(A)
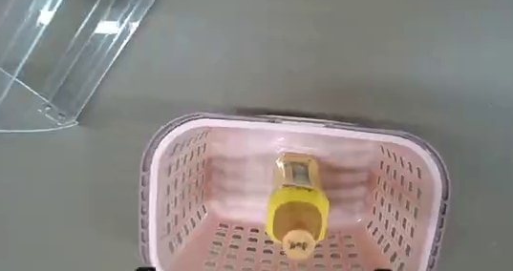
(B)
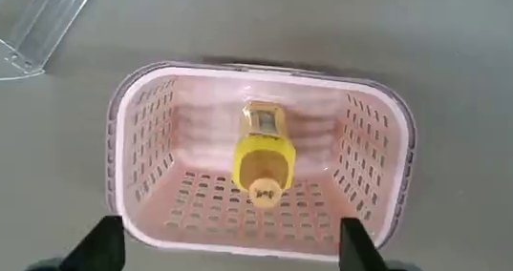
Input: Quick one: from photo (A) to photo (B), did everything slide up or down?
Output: Up
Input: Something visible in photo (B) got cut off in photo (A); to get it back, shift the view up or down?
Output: Down
